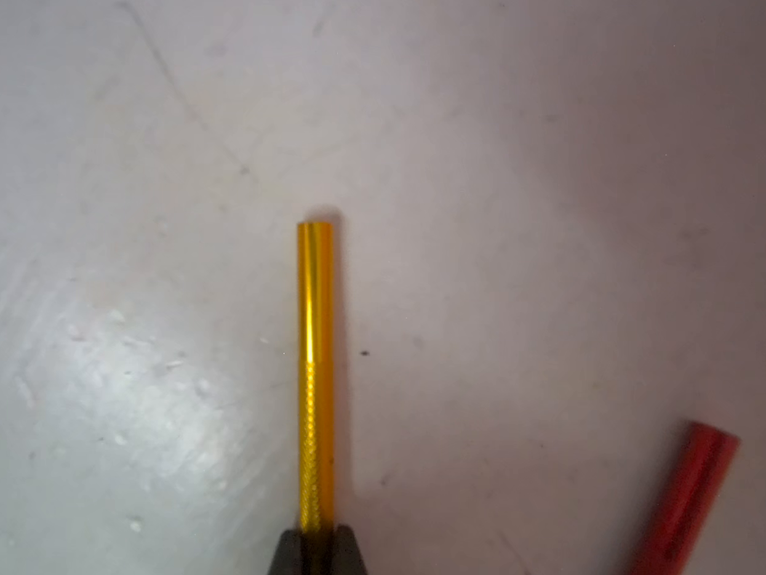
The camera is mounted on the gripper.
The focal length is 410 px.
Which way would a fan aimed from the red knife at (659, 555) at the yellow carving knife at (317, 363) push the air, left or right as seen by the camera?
left
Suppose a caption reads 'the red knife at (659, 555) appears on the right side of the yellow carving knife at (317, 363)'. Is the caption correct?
yes
